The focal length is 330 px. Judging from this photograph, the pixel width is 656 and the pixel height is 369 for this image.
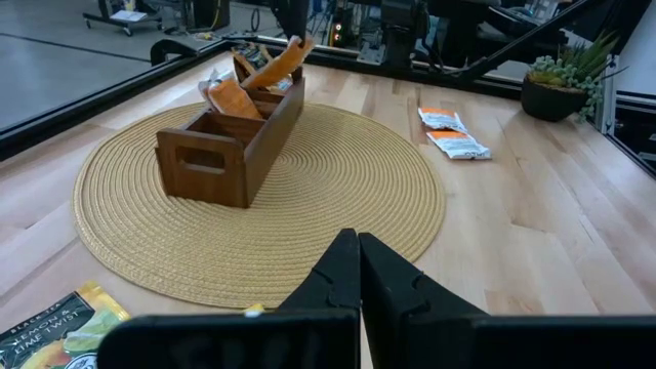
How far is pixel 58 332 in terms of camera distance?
19.0cm

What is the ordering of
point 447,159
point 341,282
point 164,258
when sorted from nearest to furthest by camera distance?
point 341,282
point 164,258
point 447,159

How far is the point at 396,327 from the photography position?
6.4 cm

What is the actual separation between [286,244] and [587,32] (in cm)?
73.8

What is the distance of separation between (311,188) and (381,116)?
0.223 m

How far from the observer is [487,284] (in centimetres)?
25.7

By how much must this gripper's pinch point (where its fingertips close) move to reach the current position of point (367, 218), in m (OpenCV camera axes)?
(0.024, 0.010, 0.196)

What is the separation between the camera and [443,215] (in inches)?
12.65

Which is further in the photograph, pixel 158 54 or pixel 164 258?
pixel 158 54

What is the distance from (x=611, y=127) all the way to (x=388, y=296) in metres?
0.668

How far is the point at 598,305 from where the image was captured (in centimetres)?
25.0

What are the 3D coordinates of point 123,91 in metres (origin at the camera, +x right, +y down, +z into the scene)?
(-0.286, -0.131, 0.454)

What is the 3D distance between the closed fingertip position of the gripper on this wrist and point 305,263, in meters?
0.153

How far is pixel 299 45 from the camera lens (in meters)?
0.338

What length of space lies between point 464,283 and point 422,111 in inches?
13.43

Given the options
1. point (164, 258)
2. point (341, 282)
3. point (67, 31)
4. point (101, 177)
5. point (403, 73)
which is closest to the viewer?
point (341, 282)

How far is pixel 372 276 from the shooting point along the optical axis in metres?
0.080

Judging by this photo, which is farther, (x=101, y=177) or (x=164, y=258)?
(x=101, y=177)

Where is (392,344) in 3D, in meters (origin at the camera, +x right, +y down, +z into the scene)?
(0.013, 0.032, 0.068)

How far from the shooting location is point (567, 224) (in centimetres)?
33.2

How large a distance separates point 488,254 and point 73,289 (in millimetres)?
312

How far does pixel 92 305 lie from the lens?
205 millimetres

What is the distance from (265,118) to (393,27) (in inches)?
14.89

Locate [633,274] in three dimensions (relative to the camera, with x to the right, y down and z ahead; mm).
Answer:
(261, 75, 283)

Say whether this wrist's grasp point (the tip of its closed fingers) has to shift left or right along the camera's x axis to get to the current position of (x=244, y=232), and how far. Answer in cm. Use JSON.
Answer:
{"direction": "left", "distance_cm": 8.2}

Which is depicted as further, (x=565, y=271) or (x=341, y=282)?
(x=565, y=271)

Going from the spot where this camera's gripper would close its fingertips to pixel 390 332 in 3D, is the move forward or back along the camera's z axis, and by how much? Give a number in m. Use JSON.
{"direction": "back", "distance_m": 0.041}
